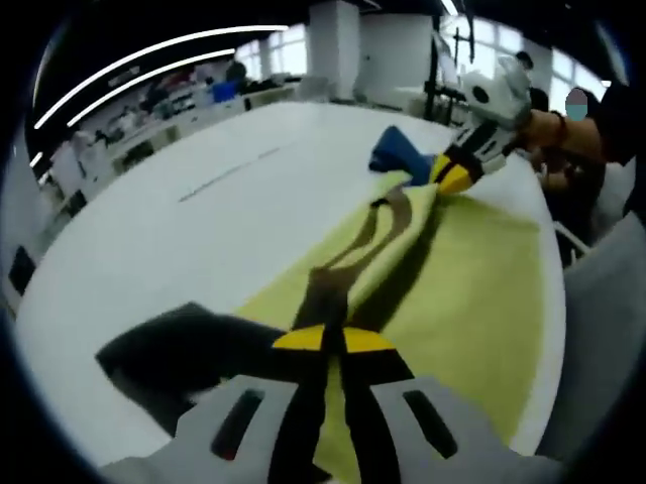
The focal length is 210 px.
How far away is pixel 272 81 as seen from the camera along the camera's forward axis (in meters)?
2.083

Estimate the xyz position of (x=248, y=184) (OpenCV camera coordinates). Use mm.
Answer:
(-131, -85, 319)

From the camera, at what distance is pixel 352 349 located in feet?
0.296

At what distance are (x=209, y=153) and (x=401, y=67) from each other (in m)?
4.708

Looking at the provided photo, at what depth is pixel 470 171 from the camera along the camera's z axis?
19.4 cm

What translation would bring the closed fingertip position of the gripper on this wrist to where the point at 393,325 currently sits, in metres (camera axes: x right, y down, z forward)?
(0.050, 0.016, 0.024)

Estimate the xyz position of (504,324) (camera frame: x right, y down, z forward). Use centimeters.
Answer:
(15.6, 7.8, 13.4)

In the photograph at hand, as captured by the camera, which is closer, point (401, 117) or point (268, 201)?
point (268, 201)

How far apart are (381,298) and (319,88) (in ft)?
8.946

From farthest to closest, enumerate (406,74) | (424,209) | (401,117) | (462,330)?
(406,74)
(401,117)
(424,209)
(462,330)

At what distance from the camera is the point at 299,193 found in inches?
11.42

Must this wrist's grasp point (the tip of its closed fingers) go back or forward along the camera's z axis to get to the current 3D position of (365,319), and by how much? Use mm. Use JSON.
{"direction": "forward", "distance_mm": 29}

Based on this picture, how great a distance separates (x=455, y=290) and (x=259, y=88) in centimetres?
283.8

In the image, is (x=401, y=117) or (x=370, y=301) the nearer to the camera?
(x=370, y=301)

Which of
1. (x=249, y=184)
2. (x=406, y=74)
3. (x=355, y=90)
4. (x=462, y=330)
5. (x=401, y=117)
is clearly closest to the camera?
(x=462, y=330)

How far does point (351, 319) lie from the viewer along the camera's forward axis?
0.153 meters

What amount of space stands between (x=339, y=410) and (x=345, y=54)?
4623 mm

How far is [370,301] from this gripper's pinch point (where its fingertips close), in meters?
0.052

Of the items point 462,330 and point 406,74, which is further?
point 406,74

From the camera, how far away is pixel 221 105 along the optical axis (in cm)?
172.4

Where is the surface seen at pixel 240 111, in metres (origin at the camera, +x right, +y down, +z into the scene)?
(-0.998, -1.392, 1.930)

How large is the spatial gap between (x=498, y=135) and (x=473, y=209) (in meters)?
0.110

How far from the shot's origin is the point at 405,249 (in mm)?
180

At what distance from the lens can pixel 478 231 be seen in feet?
0.713

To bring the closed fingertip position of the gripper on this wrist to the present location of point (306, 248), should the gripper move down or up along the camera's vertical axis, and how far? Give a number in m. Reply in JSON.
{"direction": "up", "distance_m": 0.039}

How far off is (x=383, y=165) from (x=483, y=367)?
300mm

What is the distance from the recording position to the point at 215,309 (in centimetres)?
16.5
